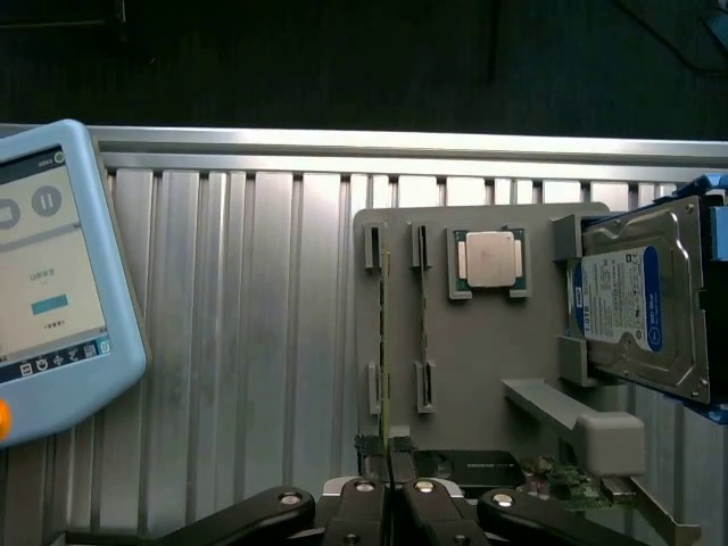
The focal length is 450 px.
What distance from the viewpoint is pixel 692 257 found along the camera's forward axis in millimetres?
219

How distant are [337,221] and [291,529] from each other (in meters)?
0.29

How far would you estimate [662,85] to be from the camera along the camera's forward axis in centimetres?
125.8

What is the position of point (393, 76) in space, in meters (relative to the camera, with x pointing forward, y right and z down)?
(1.252, 0.084, -0.566)

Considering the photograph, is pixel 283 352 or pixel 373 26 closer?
pixel 283 352

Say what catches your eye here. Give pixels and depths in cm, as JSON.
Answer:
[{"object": "tray", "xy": [479, 363], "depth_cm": 35.9}]

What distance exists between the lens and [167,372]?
14.54 inches

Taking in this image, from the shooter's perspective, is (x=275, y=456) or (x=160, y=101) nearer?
(x=275, y=456)

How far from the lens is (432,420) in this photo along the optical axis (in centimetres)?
35.6

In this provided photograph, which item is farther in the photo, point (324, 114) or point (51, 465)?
point (324, 114)

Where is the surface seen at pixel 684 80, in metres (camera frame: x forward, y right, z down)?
(1.261, 0.914, -0.564)

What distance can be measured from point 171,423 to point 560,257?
0.34 metres

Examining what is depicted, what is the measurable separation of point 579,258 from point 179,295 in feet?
1.04

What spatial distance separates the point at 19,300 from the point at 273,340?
0.19m

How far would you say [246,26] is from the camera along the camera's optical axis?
126.1cm

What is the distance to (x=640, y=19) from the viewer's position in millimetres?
1271

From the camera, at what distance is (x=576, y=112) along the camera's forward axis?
1.25 metres

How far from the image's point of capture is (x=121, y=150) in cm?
37.9
